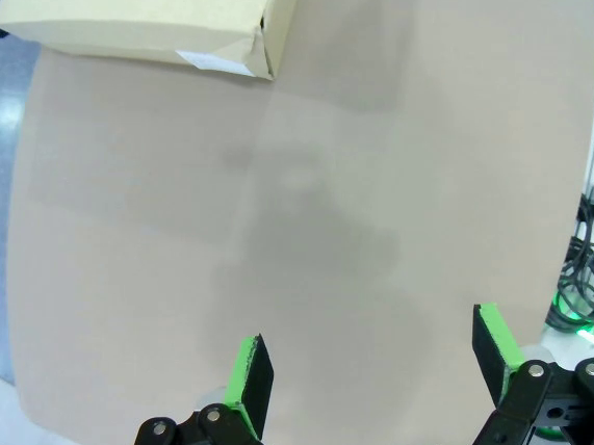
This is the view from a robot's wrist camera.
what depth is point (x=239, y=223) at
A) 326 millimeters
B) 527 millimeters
A

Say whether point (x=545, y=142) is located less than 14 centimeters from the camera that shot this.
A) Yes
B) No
B

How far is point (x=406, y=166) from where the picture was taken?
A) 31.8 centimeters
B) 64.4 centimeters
A

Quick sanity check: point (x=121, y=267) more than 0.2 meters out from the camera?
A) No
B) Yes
B

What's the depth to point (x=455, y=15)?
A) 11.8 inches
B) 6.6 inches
A

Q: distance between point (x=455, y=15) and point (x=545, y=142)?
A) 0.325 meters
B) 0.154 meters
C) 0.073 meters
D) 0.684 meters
B

